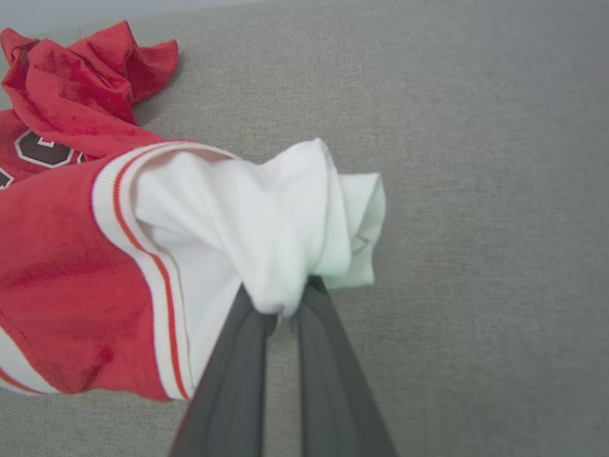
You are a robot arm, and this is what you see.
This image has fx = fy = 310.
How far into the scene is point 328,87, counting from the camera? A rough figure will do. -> That's 25 centimetres.
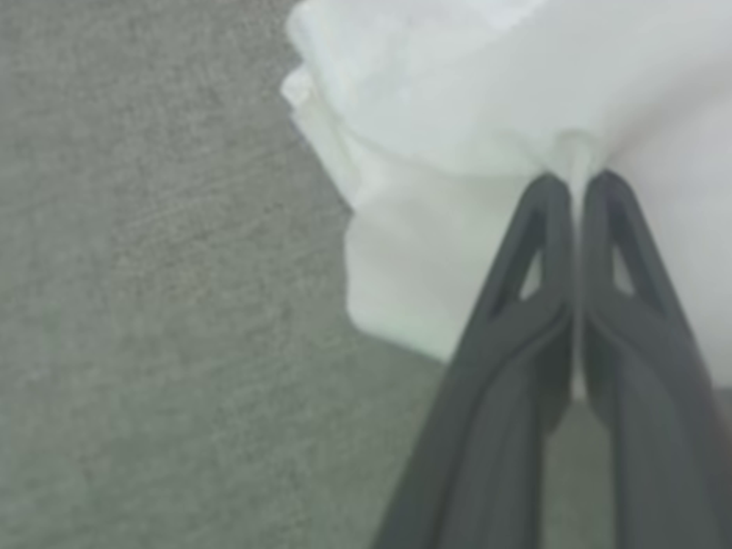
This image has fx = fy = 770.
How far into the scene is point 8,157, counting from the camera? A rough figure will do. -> That's 16 centimetres.
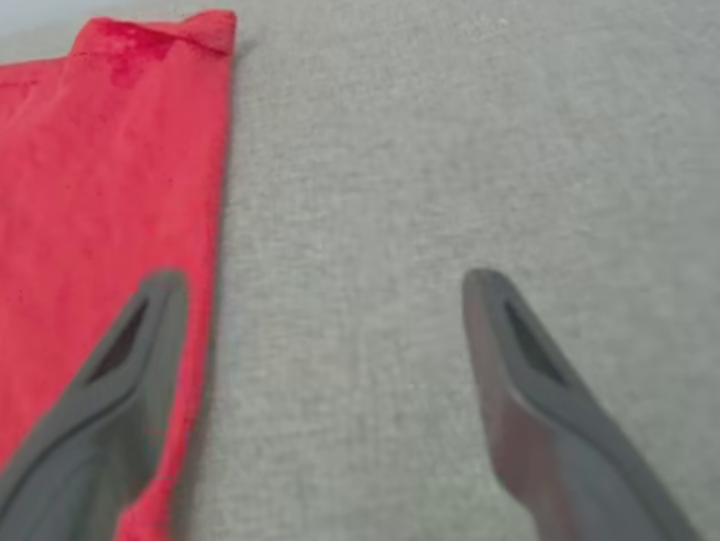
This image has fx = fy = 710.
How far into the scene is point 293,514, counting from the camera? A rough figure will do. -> That's 17 centimetres.
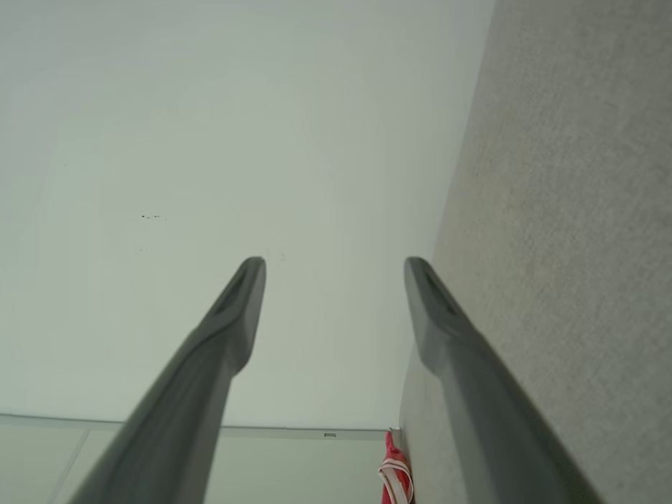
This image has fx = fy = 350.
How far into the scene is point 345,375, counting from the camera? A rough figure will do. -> That's 95 centimetres.
